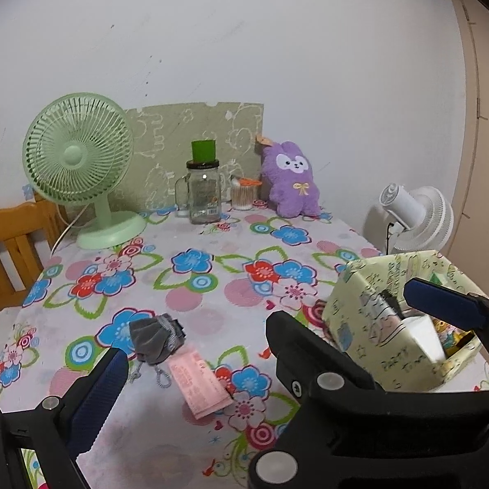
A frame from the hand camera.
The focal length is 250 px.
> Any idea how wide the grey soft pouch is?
59 millimeters
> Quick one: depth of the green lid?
478 millimeters
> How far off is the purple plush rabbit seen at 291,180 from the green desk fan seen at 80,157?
463 millimeters
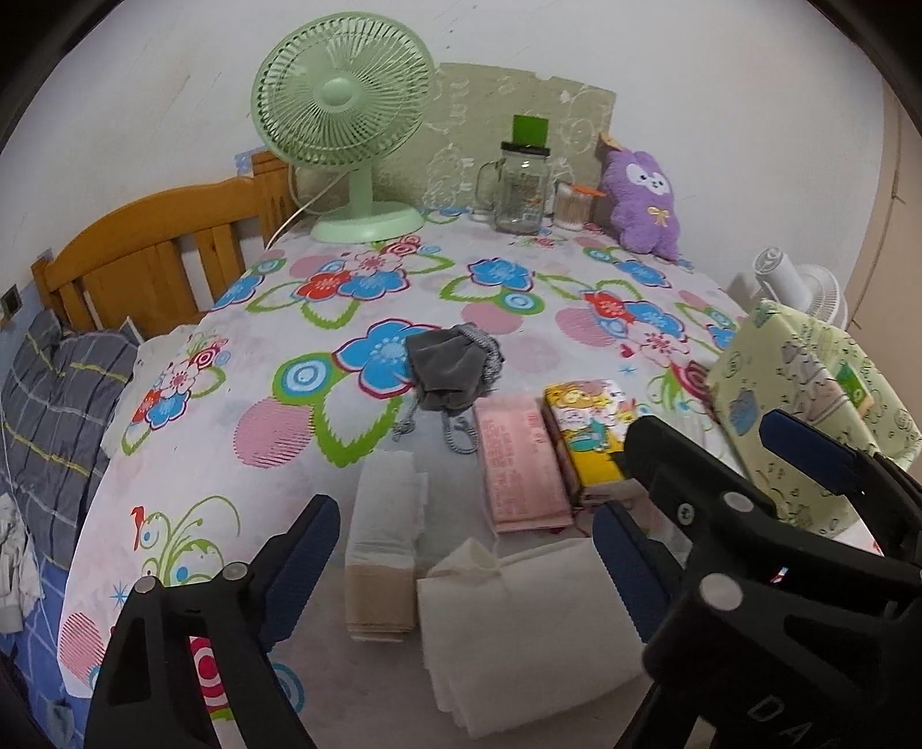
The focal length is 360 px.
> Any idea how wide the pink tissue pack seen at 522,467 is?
40 millimeters
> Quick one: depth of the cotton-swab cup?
504 millimeters
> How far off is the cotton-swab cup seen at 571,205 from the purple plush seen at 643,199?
124 millimeters
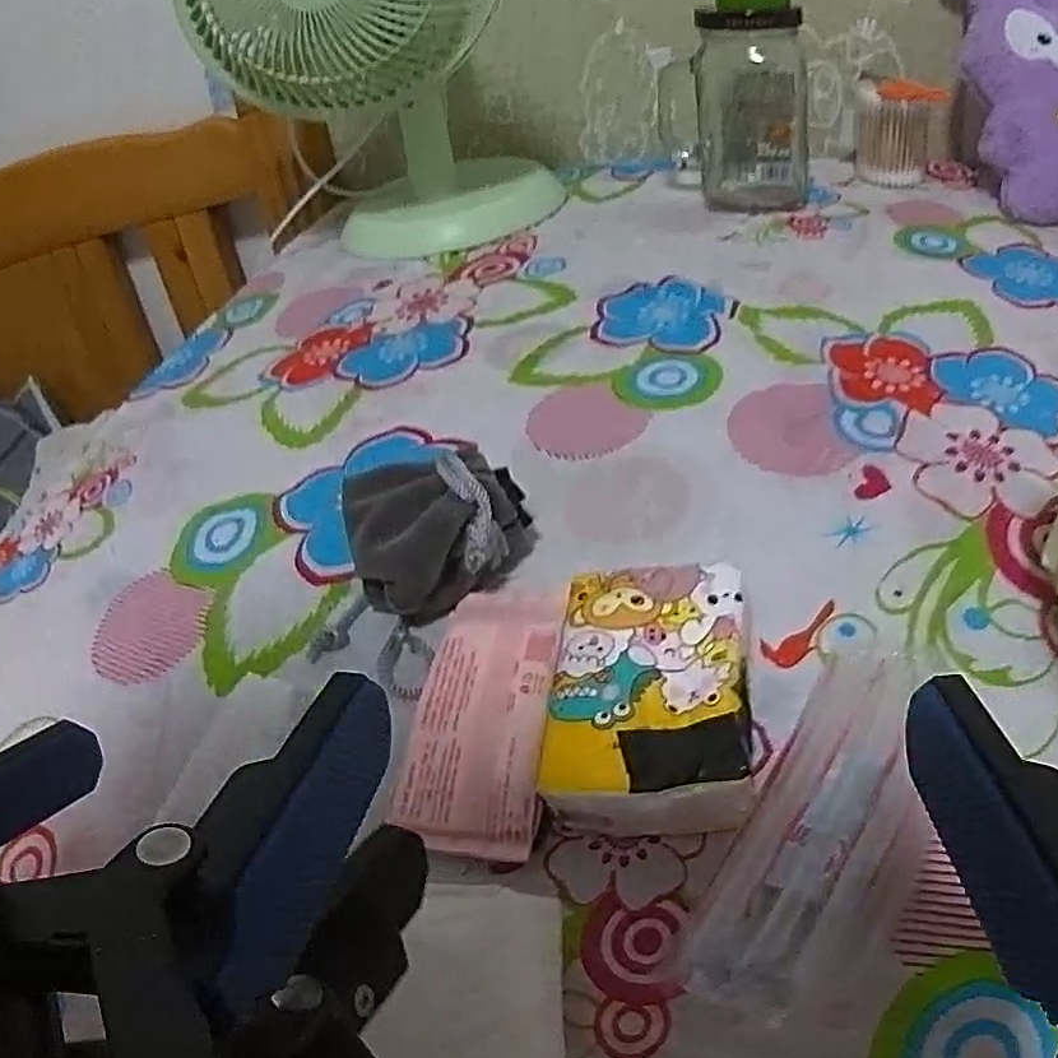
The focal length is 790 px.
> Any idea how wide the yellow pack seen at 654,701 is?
50 millimeters
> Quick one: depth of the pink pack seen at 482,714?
206 millimeters
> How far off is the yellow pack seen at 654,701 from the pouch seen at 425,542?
91 millimeters
